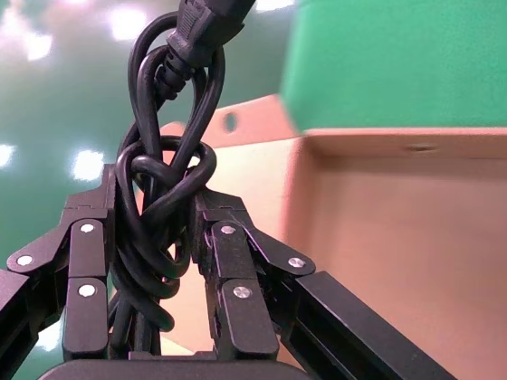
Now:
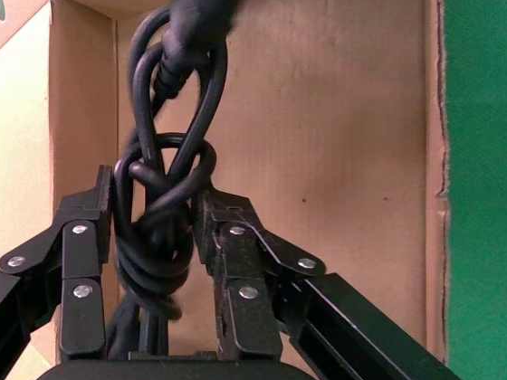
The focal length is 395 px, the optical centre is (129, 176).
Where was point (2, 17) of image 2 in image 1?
[230, 131]
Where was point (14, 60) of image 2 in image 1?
[238, 162]
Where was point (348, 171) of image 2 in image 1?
[502, 291]
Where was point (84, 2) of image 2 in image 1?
[317, 144]
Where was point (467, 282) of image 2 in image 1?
out of view
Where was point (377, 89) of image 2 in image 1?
out of view
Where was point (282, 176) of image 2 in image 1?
[449, 285]
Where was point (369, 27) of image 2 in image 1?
out of view
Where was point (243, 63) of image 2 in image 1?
[423, 208]
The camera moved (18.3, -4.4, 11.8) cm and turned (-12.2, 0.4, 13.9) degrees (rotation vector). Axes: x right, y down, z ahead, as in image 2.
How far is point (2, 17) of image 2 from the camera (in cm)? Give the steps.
Same point in image 1: (230, 131)
Lens distortion: small
Corrected for the turn = (230, 131) rotated by (12.2, -0.4, -13.9) degrees = (208, 19)
Shift in x = 208 − 2 = 206 px
Pixels from centre = 208 − 129 = 79 px
Depth = (focal length × move right − pixels from centre × move ahead) ÷ shift = (395 × 18.3 − 79 × 11.8) ÷ 206 = (7228.5 − 932.2) ÷ 206 = 6296.3 ÷ 206 = 30.6 cm
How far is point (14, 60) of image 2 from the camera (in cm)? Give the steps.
Same point in image 1: (238, 162)
Lens distortion: small
Corrected for the turn = (238, 162) rotated by (12.2, -0.4, -13.9) degrees = (222, 50)
Shift in x = 222 − 14 = 208 px
Pixels from centre = 222 − 129 = 93 px
Depth = (focal length × move right − pixels from centre × move ahead) ÷ shift = (395 × 18.3 − 93 × 11.8) ÷ 208 = (7228.5 − 1097.4) ÷ 208 = 6131.1 ÷ 208 = 29.5 cm
